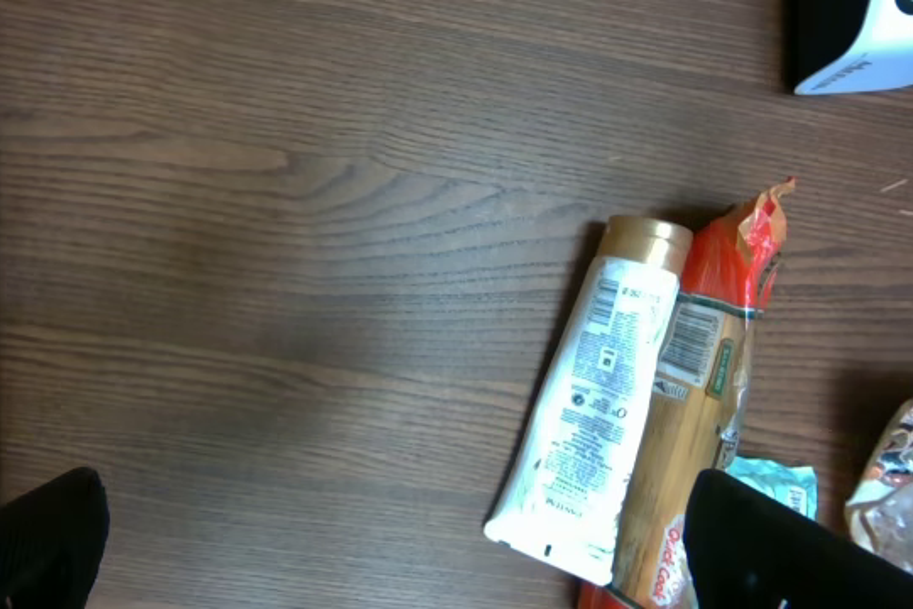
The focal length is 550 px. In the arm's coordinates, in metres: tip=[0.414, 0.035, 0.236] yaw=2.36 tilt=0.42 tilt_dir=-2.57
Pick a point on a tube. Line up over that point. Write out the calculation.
Tube: at (552, 521)
Going straight down, the gripper lands at: (347, 342)
Offset right in the picture ≈ 0.123 m
Offset up in the picture ≈ -0.105 m
Picture right, in the arm's axes = (cos(yaw), sin(yaw)) = (cos(2.36), sin(2.36)) = (-0.710, 0.704)
Picture up, in the arm's axes = (-sin(yaw), cos(yaw)) = (-0.704, -0.710)
Move = offset right × picture right + offset up × picture up = 0.123 × (-0.710, 0.704) + (-0.105) × (-0.704, -0.710) = (-0.013, 0.161) m
Target = tip + move = (0.414, 0.035) + (-0.013, 0.161) = (0.401, 0.196) m
Length of the move = √((-0.013)² + 0.161²) = 0.162 m
Lined up to begin with (within 0.02 m)? 0.162 ≥ 0.02, so no
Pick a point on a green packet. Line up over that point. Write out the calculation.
Green packet: at (785, 482)
Going straight down, the gripper lands at: (347, 342)
Offset right in the picture ≈ 0.286 m
Offset up in the picture ≈ -0.091 m
Picture right, in the arm's axes = (cos(yaw), sin(yaw)) = (cos(2.36), sin(2.36)) = (-0.710, 0.704)
Picture up, in the arm's axes = (-sin(yaw), cos(yaw)) = (-0.704, -0.710)
Move = offset right × picture right + offset up × picture up = 0.286 × (-0.710, 0.704) + (-0.091) × (-0.704, -0.710) = (-0.139, 0.266) m
Target = tip + move = (0.414, 0.035) + (-0.139, 0.266) = (0.275, 0.301) m
Length of the move = √((-0.139)² + 0.266²) = 0.300 m
Lined up to begin with (within 0.02 m)? 0.300 ≥ 0.02, so no
